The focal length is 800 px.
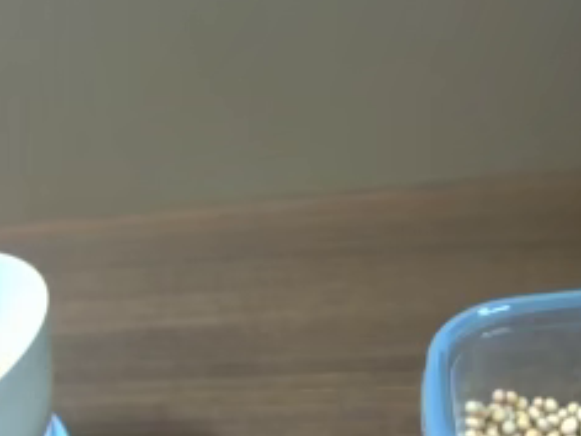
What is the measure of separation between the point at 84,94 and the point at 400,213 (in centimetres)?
26.1

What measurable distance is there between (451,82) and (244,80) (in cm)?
15.4

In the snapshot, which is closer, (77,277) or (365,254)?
(365,254)

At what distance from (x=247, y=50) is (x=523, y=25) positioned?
0.20 m

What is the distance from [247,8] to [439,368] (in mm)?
361

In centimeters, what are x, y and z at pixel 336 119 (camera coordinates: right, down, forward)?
(3.5, -7.5, 61.3)

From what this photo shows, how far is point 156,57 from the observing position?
0.61 metres

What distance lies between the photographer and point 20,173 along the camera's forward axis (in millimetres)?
662

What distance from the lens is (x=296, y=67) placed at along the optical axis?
59.8 centimetres

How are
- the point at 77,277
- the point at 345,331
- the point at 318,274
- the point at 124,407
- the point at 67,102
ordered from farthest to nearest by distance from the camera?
the point at 67,102 > the point at 77,277 > the point at 318,274 > the point at 345,331 > the point at 124,407

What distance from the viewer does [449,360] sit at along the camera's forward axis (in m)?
0.31

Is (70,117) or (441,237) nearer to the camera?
(441,237)

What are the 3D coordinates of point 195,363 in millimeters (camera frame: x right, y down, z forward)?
(-54, 83, 457)

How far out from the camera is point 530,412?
1.084 feet

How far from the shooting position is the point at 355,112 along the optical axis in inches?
23.97

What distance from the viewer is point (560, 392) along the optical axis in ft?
1.10

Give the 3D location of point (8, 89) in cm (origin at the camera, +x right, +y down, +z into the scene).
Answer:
(-22.3, -10.1, 63.0)

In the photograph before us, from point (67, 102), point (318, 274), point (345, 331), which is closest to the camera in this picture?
point (345, 331)

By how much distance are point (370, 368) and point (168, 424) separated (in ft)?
0.36

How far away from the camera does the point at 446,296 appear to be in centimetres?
48.0

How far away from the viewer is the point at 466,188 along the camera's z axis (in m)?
0.61

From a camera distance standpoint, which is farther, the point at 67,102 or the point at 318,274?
the point at 67,102

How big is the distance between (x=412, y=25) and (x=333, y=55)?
61 millimetres
